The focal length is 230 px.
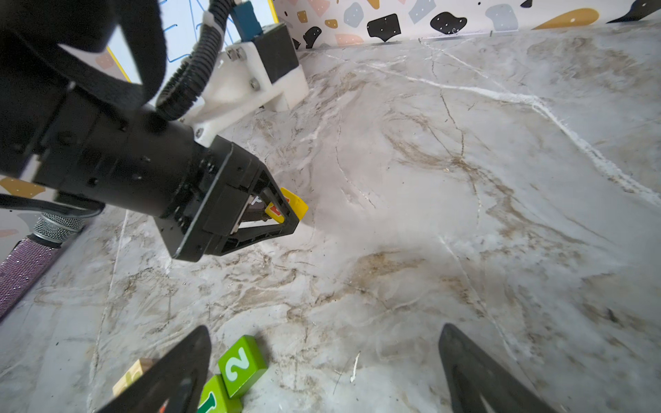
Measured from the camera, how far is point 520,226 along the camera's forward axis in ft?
0.600

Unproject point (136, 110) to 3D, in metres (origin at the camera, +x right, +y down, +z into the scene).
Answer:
(-0.093, -0.043, 0.114)

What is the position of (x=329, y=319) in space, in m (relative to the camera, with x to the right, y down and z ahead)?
(0.004, 0.090, 0.194)

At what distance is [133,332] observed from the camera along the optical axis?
0.828 ft

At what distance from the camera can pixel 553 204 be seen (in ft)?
0.600

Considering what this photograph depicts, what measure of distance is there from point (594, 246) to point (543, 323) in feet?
0.214

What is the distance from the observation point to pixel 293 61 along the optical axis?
159 millimetres

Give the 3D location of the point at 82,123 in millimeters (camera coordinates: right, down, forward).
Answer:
(-102, -32, 97)

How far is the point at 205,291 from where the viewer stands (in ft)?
0.817

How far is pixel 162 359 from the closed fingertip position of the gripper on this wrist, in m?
0.057

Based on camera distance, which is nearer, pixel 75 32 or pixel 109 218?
pixel 75 32

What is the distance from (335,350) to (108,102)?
199 millimetres

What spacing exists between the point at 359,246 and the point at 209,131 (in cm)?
15.1

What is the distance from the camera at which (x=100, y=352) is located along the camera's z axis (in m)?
0.254

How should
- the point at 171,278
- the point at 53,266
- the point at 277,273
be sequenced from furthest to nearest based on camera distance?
1. the point at 53,266
2. the point at 171,278
3. the point at 277,273

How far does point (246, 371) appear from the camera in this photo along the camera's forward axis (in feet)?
0.593

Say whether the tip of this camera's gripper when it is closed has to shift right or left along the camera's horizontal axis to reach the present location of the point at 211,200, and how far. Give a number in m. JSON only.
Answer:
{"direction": "left", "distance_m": 0.060}

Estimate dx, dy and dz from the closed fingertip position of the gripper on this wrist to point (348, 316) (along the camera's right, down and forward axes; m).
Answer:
(0.018, 0.035, 0.096)

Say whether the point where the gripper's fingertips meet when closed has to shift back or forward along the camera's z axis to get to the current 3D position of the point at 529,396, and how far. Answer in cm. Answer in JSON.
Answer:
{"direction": "back", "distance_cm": 3.4}

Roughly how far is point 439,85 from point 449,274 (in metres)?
0.220

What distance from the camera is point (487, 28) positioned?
13.04 inches

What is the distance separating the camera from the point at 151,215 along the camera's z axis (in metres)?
0.134

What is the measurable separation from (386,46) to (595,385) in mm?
413

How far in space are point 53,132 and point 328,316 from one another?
0.625 ft

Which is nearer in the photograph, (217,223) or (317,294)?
(217,223)

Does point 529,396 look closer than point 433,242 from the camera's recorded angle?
Yes

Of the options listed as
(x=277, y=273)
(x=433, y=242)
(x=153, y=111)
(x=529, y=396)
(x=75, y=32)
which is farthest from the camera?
(x=277, y=273)
